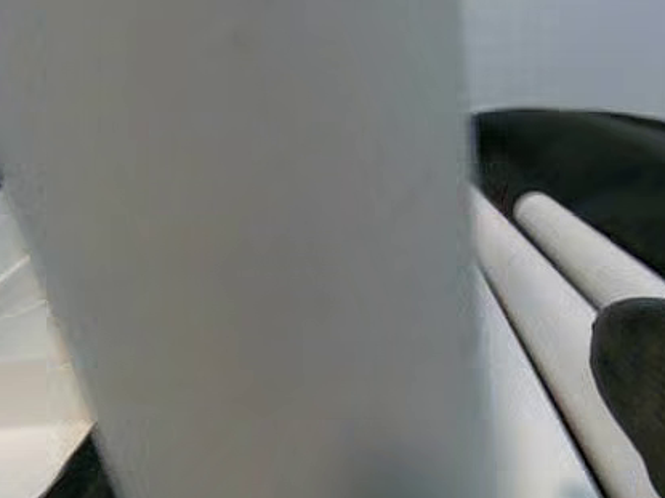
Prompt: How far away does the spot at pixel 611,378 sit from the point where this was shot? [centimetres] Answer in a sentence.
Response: As far as I can tell, the spot at pixel 611,378 is 8.7 cm from the camera.

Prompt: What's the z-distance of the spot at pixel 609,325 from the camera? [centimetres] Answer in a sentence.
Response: In camera coordinates, the spot at pixel 609,325 has a depth of 9.2 cm.

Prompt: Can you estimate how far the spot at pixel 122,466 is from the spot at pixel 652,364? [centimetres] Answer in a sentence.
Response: The vector from the spot at pixel 652,364 to the spot at pixel 122,466 has a length of 6.3 cm.

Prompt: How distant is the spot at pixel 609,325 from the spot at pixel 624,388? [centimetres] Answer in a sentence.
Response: Going straight from the spot at pixel 624,388 to the spot at pixel 609,325 covers 1.2 cm.

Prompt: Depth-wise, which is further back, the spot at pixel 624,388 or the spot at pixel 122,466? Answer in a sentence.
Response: Comparing the spot at pixel 122,466 and the spot at pixel 624,388, the more distant object is the spot at pixel 624,388.

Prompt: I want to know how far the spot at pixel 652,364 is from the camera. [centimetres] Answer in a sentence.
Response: From where the picture was taken, the spot at pixel 652,364 is about 7.9 cm away.

